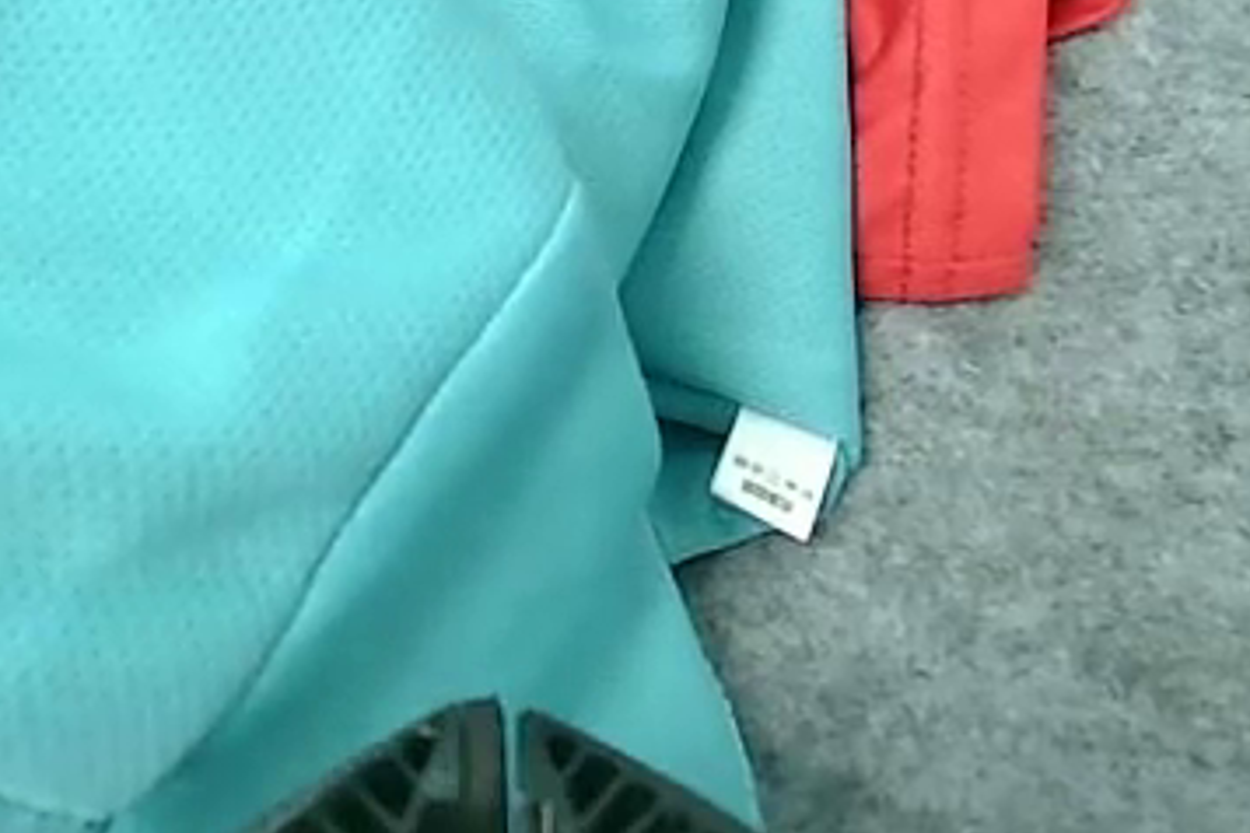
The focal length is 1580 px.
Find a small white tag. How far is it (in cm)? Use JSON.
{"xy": [775, 474], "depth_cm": 19.2}
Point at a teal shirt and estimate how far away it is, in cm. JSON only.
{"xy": [159, 152], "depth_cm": 12.4}
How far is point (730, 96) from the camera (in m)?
0.20
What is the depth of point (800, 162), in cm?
20.3
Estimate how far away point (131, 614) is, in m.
0.11
